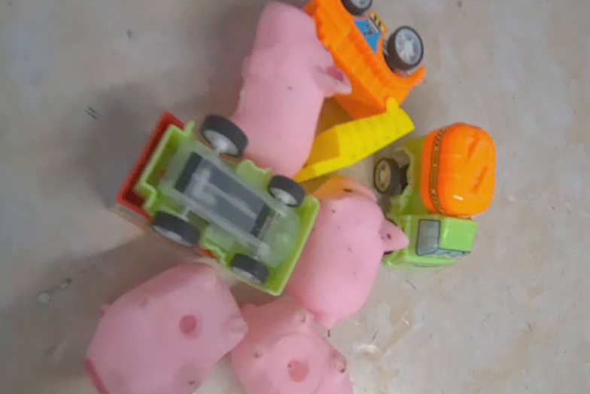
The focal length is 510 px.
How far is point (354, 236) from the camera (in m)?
0.159
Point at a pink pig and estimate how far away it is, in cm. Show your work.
Position in the image: (293, 77)
Edge pixels: (262, 166), (315, 27)
Apparent size = √((315 − 262)² + (166 − 27)²) = 149 px
Physical size ≈ 4.1 cm
Distance = focal length × physical size / apparent size = 510 × 4.1 / 149 = 14.0 cm
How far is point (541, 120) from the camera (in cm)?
24.2
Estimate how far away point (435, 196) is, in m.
0.170
